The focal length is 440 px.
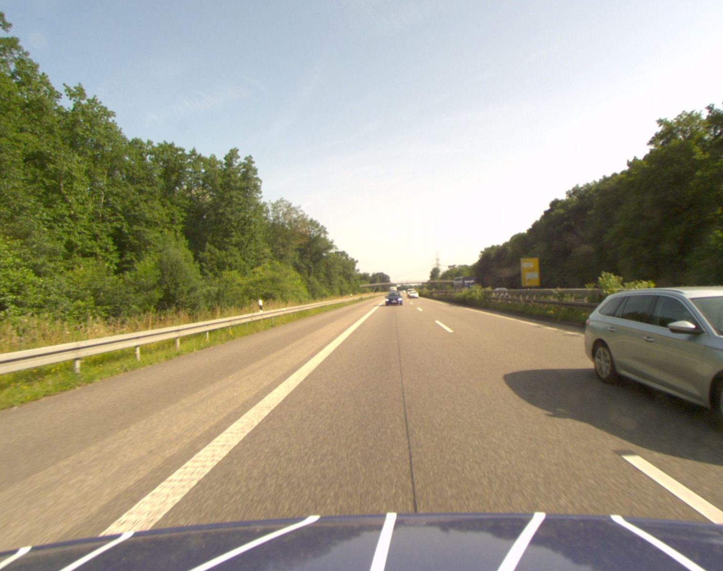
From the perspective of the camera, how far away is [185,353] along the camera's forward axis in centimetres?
1260

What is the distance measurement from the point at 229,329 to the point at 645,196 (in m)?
60.0

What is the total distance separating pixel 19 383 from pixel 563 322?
10.1 metres

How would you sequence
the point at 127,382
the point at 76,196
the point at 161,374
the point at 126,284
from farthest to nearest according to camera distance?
1. the point at 76,196
2. the point at 126,284
3. the point at 161,374
4. the point at 127,382

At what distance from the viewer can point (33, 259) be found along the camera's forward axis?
21170 mm

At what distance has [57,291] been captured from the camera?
73.8ft

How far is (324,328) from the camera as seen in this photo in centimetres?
2014

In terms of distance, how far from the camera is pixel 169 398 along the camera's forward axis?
297 inches

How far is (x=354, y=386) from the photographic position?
7.76 meters

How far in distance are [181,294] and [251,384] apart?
2794 cm

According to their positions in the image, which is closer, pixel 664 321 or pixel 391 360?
pixel 664 321

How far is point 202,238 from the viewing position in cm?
7864

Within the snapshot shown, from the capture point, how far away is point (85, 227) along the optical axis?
178 feet

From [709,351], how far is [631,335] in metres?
1.02

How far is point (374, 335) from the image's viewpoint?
1654cm

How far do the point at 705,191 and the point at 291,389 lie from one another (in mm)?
59071

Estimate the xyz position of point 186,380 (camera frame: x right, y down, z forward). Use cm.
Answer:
(-349, 193, 906)

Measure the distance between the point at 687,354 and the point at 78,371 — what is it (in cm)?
1002

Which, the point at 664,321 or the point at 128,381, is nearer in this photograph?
the point at 664,321

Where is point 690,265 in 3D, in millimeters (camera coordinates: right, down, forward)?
(39321, -2388, 49431)

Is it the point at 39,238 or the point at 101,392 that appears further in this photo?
the point at 39,238

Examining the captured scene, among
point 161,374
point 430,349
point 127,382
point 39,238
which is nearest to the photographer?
point 127,382

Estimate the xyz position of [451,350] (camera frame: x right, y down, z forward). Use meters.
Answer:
(2.46, 1.76, 11.64)
